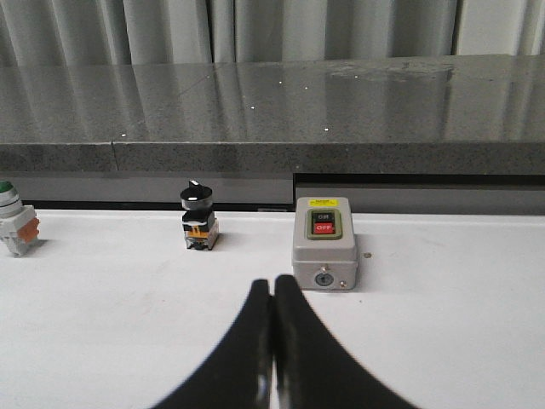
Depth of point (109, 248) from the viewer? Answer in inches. 19.0 in, roughly.
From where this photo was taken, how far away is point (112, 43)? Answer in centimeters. It's roughly 109.4 cm from the lens.
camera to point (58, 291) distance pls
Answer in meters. Roughly 0.414 m from the viewpoint.
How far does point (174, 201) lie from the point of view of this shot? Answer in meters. Around 0.557 m.
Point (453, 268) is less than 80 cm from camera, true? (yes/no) Yes
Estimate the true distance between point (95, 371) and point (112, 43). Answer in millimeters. I get 971 mm.
